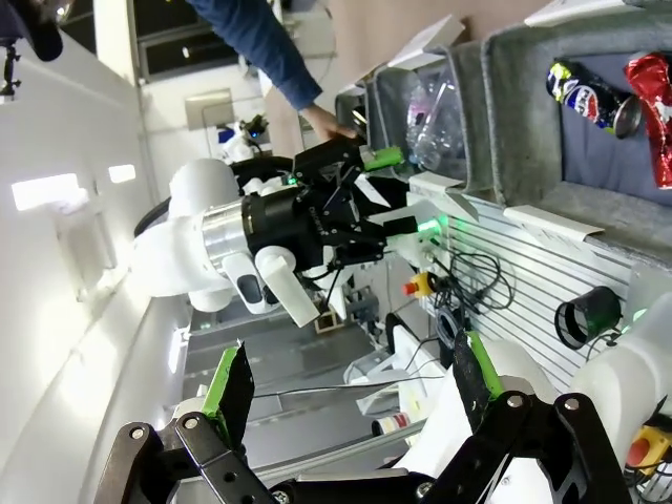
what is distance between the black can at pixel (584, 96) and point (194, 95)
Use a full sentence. In the real scene, the black can at pixel (584, 96) and point (194, 95) are separated by 579.8 centimeters, point to point.
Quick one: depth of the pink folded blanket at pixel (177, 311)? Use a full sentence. The camera can't see the pink folded blanket from here.
